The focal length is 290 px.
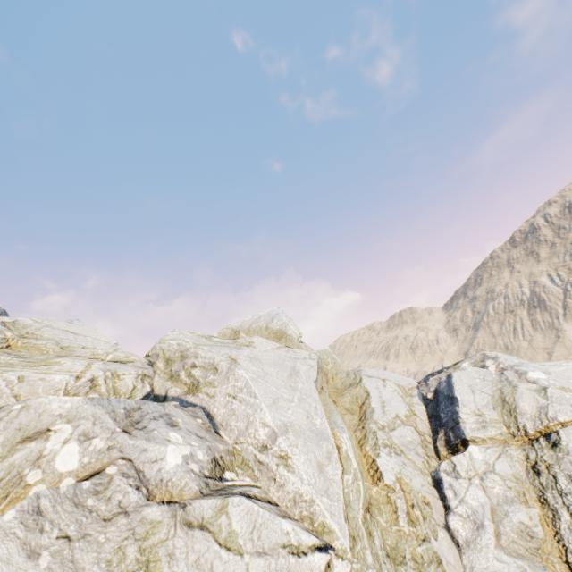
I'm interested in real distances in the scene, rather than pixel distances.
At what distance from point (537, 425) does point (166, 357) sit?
42.8 feet

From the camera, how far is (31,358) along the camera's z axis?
10.0 meters

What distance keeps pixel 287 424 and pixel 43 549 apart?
220 inches

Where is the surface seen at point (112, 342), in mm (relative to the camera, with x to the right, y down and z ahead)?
(-7992, 2609, 13148)

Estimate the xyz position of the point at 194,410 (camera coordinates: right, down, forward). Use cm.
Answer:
(-296, 403, 925)

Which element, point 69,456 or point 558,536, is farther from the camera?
point 558,536

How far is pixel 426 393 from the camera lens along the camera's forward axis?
1338 centimetres

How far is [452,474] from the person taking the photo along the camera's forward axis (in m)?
8.86

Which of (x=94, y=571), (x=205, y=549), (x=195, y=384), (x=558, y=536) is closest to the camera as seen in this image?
(x=94, y=571)

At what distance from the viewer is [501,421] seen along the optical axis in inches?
380

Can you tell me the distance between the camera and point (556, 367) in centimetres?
2044

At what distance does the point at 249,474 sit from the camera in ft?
25.0

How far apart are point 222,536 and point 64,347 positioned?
973cm

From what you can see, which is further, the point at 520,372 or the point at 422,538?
the point at 520,372

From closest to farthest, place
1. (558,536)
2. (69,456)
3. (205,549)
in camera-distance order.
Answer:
1. (205,549)
2. (69,456)
3. (558,536)

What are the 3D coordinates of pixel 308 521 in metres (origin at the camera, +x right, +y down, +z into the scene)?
(0.53, 5.44, 6.60)

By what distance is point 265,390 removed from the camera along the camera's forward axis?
31.5 feet

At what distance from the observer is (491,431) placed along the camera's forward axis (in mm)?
9516

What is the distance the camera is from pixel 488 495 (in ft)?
26.2

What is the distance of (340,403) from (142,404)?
303 inches

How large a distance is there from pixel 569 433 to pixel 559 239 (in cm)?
8817

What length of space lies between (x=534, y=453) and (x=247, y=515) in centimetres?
845

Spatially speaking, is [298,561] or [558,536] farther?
[558,536]
